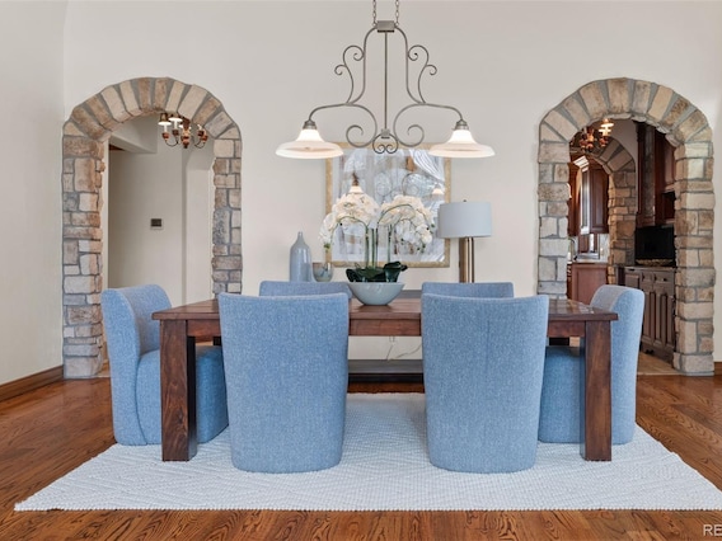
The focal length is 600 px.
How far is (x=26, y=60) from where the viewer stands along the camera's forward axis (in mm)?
4546

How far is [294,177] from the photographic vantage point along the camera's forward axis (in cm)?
505

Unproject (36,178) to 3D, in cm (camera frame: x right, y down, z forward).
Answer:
(-251, -71, 470)

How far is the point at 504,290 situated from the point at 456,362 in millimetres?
1072

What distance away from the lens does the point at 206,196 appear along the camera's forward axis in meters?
7.73

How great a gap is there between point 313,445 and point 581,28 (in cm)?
421

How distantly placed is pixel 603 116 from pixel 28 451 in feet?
15.3

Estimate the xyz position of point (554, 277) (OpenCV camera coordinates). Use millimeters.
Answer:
(1615, 58, 4938)

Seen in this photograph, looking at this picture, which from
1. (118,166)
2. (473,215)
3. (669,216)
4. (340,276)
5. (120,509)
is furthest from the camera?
(118,166)

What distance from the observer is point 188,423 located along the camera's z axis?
2789 millimetres

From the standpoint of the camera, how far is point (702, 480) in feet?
8.07

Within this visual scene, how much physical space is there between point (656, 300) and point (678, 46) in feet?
7.59

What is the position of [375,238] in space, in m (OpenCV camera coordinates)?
(0.08, -0.17, 3.17)

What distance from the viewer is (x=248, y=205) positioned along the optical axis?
5054mm

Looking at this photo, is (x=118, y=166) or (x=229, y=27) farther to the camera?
(x=118, y=166)

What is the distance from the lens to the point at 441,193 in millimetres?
4986

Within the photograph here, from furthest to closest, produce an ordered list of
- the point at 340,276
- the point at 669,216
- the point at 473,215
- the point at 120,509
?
the point at 669,216
the point at 340,276
the point at 473,215
the point at 120,509

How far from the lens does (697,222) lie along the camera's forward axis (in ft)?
16.1

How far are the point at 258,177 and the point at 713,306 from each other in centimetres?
399

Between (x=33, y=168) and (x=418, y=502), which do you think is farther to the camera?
(x=33, y=168)

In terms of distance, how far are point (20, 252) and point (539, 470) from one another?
13.0 feet

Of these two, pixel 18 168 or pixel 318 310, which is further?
pixel 18 168

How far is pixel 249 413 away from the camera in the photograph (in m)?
2.54
